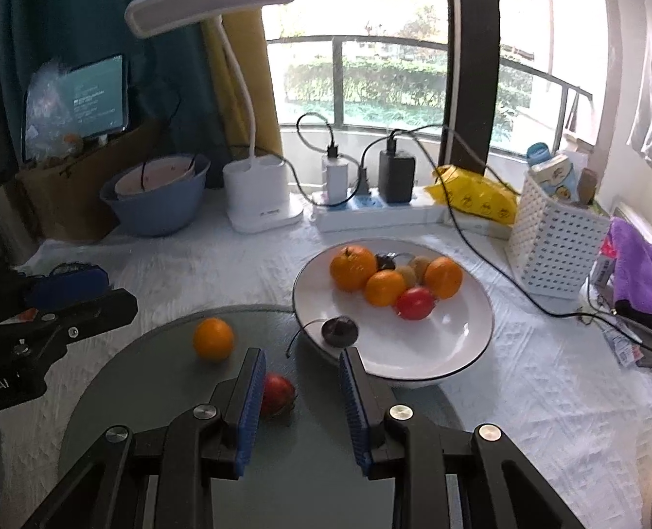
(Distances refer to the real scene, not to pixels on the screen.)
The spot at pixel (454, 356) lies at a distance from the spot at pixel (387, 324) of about 6.7 cm.
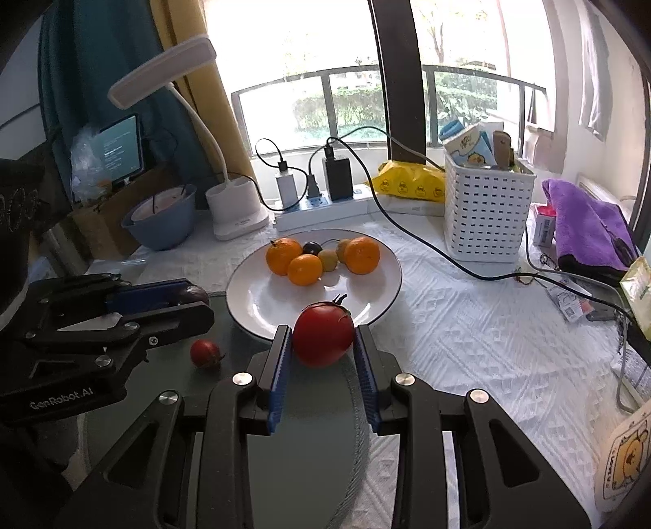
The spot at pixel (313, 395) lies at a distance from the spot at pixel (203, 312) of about 10.9 cm.
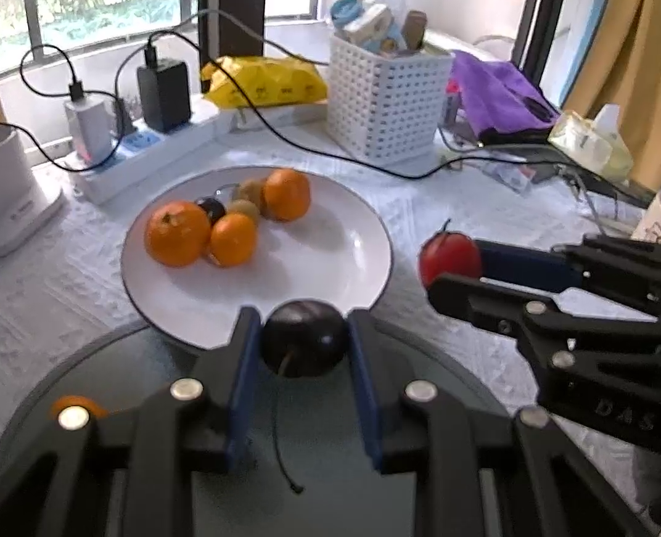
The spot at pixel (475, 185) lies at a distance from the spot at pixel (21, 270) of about 42.4 cm.
